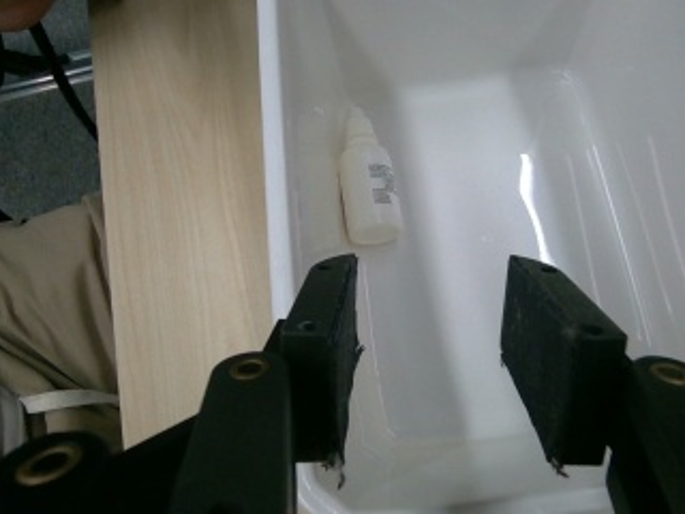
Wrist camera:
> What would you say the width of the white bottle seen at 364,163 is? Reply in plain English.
The white bottle seen at 364,163 is approximately 3.0 cm in width.
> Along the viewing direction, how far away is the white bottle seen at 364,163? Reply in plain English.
Looking through the camera, the white bottle seen at 364,163 is about 26.7 cm away.
